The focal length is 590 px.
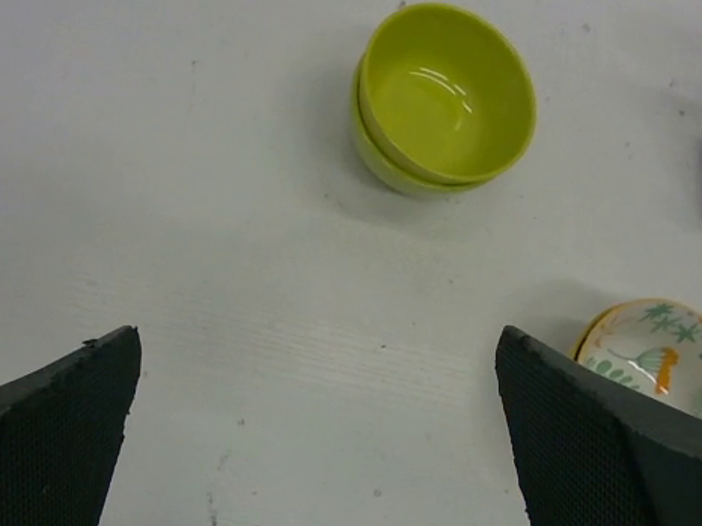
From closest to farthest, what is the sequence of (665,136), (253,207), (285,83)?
(253,207), (285,83), (665,136)

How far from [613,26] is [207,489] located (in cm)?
48.1

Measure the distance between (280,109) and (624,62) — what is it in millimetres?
301

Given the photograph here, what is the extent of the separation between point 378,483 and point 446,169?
20.1 centimetres

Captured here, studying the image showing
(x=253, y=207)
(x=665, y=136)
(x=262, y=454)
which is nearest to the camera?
(x=262, y=454)

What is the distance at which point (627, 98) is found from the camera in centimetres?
48.5

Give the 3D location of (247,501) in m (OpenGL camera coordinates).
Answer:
(-0.059, -0.135, -0.330)

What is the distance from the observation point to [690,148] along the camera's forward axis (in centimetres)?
49.0

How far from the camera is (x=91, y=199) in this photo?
0.35 meters

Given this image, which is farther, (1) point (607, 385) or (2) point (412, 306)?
(2) point (412, 306)

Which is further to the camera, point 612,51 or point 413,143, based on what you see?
point 612,51

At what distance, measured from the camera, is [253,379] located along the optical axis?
348 millimetres

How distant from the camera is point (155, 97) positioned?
1.231ft

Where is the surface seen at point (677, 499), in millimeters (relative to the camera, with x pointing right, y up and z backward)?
(39, -28, -69)

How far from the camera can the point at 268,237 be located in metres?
0.37

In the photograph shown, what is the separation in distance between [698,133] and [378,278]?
32.0 cm

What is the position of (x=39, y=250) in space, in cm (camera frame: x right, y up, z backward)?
(-17.9, 0.7, -33.3)

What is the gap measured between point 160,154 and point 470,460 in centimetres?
27.5

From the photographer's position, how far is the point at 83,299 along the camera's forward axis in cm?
33.3

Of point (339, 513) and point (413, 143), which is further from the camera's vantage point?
point (413, 143)

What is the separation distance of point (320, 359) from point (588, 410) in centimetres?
27.6

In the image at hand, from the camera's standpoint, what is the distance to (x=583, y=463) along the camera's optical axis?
0.314 ft

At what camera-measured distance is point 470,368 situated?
0.39m
